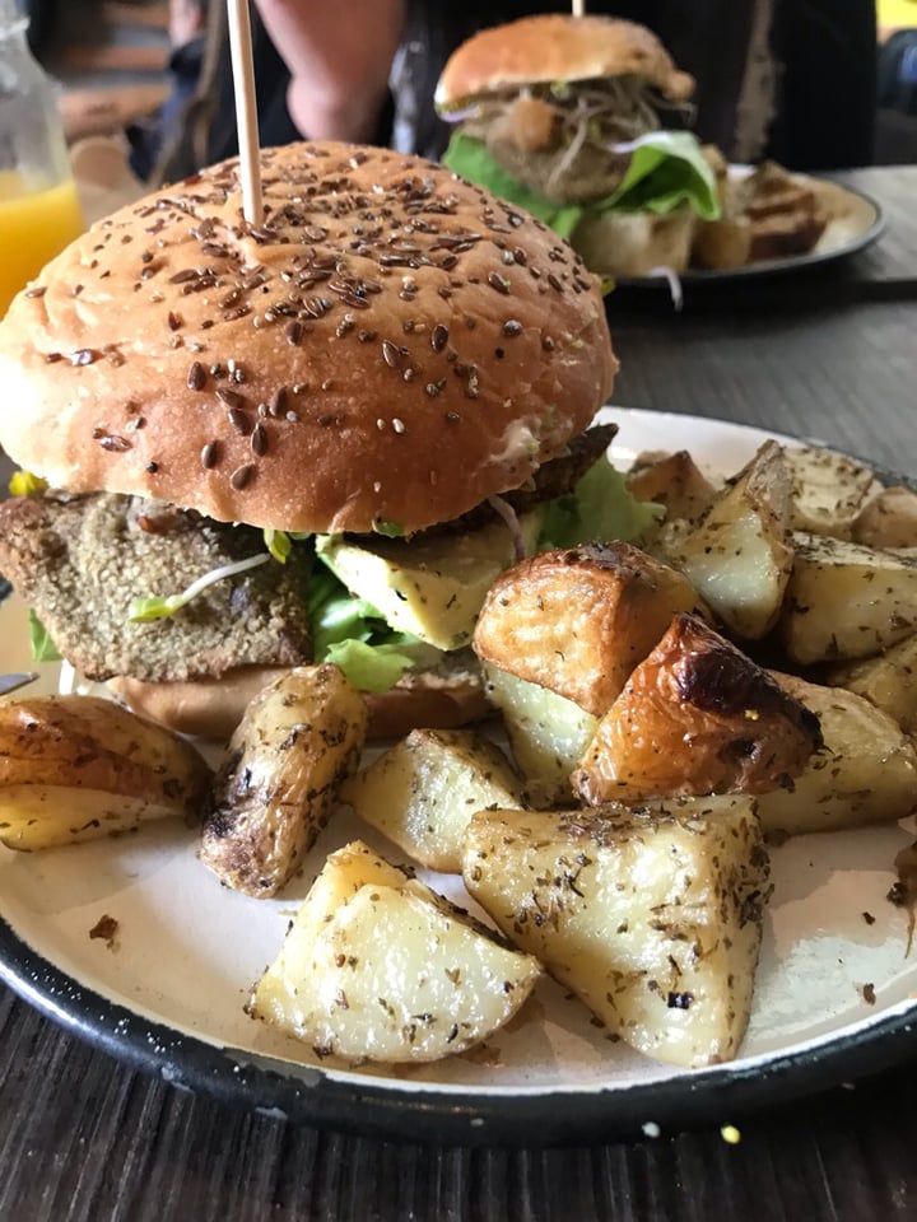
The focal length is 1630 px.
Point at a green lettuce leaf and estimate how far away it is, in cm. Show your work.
Location: (639, 187)
Edges: (446, 164), (713, 182)
Size in the image = sqrt((713 - 446)^2 + (182 - 164)^2) = 268 px
Actual size: about 10.5 cm
Depth = focal length * actual size / size in the image = 1630 * 10.5 / 268 = 63.9 cm
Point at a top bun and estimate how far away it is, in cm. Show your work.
Location: (558, 56)
Edges: (446, 64), (668, 54)
Size in the image = sqrt((668 - 446)^2 + (64 - 54)^2) = 222 px
Actual size: about 8.8 cm
Depth = focal length * actual size / size in the image = 1630 * 8.8 / 222 = 64.6 cm
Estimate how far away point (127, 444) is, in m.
0.389
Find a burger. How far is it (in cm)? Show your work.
Location: (583, 136)
Edges: (469, 40), (693, 228)
Size in the image = sqrt((693 - 469)^2 + (228 - 40)^2) = 292 px
Actual size: about 11.6 cm
Depth = focal length * actual size / size in the image = 1630 * 11.6 / 292 = 64.8 cm
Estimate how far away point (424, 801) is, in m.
0.381
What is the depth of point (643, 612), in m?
0.371
